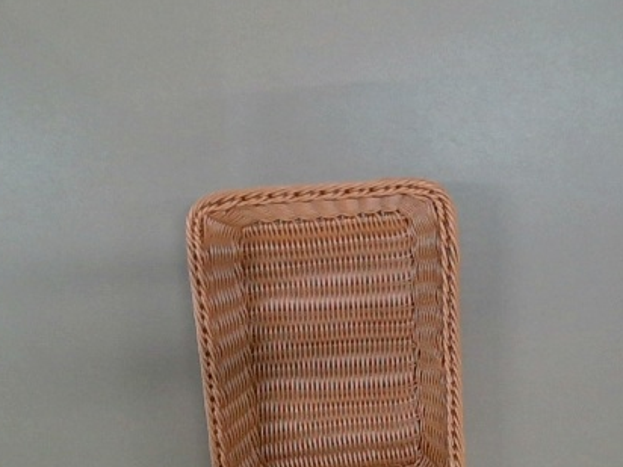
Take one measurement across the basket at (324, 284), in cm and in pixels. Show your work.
True size ≈ 24.0 cm
Edge pixels: (202, 367), (458, 349)
Apparent size = √((458 − 202)² + (367 − 349)²) = 257 px
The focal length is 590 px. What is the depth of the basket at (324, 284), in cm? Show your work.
Depth = focal length × true size / apparent size = 590 × 24.0 / 257 = 55.1 cm
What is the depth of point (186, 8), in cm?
55.1
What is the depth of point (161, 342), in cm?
60.5
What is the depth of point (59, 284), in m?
0.599
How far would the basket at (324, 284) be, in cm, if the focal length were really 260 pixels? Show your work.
Depth = focal length × true size / apparent size = 260 × 24.0 / 257 = 24.3 cm
